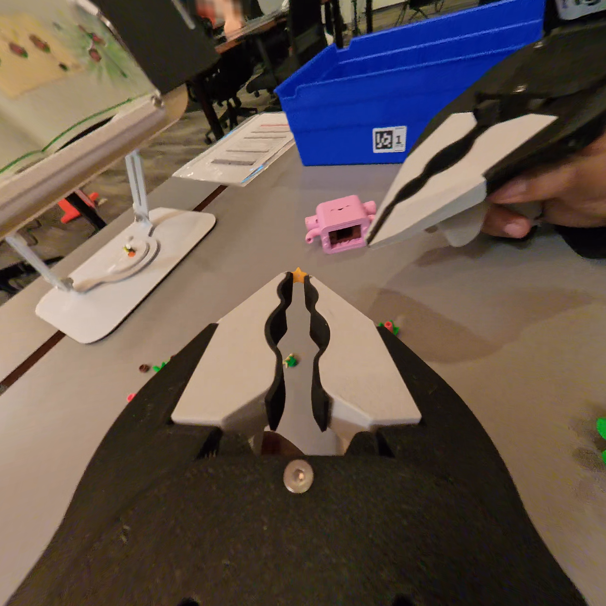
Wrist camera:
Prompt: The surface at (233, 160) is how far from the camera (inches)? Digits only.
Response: 19.2

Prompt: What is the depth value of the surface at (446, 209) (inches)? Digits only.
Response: 5.5

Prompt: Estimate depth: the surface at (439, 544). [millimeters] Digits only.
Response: 42

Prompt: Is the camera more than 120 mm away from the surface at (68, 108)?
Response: yes

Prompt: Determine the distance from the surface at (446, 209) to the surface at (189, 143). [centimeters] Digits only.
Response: 350.1

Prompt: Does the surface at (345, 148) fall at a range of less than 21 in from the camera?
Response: yes

